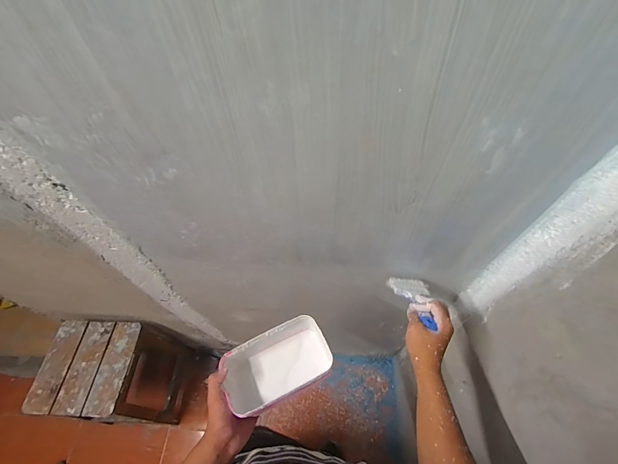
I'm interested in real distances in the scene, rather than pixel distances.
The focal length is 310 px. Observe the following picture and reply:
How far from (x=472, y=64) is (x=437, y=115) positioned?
0.061 m

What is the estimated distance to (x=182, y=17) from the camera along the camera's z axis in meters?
0.289

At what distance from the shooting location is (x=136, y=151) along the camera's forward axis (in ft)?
1.430

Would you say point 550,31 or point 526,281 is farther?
point 526,281

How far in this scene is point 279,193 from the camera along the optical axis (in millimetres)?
504

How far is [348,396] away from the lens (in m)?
1.434

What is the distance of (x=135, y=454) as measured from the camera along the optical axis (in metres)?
1.304

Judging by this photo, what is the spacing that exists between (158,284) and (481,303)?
0.820 meters

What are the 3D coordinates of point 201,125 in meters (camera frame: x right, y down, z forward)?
(-0.138, -0.137, 0.400)

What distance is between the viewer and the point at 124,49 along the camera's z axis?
31.8 cm

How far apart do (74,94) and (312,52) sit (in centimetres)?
28.2

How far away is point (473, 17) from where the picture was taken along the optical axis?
275 millimetres

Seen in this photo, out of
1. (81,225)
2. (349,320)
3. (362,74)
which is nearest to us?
(362,74)

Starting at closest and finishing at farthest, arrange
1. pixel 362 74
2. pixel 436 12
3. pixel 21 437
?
1. pixel 436 12
2. pixel 362 74
3. pixel 21 437

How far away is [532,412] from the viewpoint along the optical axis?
51.6 centimetres

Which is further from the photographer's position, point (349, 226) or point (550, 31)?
point (349, 226)

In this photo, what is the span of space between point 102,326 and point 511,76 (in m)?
1.317

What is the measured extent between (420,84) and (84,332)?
4.209ft

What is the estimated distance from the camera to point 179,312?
1075 millimetres

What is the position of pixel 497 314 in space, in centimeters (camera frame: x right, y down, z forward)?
(38.2, 16.7, 63.1)

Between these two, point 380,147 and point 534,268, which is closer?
point 380,147

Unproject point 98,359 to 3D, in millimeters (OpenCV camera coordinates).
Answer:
(-706, 426, 1043)

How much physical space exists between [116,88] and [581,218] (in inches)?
24.39
